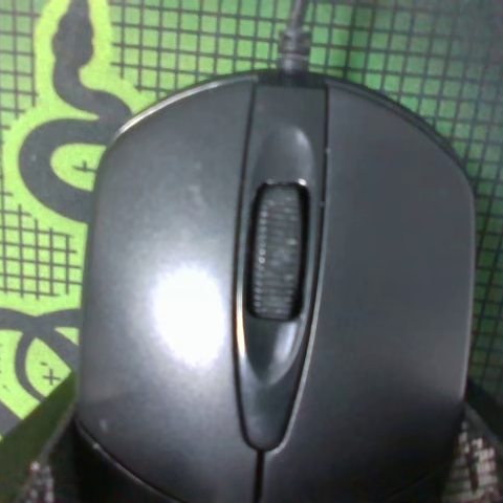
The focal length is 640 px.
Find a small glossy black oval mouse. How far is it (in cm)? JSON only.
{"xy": [279, 269], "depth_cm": 8.8}
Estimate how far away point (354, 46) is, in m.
0.123
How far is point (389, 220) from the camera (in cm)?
8.9
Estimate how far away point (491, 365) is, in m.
0.143
